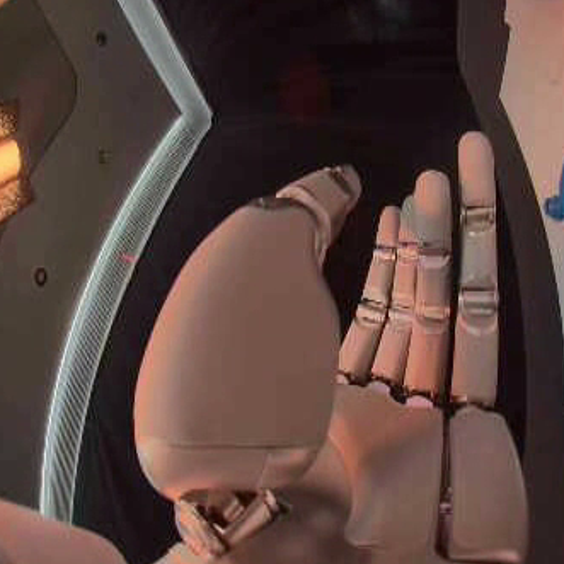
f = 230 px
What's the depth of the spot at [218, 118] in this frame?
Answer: Roughly 53.6 inches from the viewpoint.
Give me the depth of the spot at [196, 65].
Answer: The camera is 43.9 inches from the spot at [196, 65].
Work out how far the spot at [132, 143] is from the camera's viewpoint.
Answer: I'd estimate 44.0 inches.
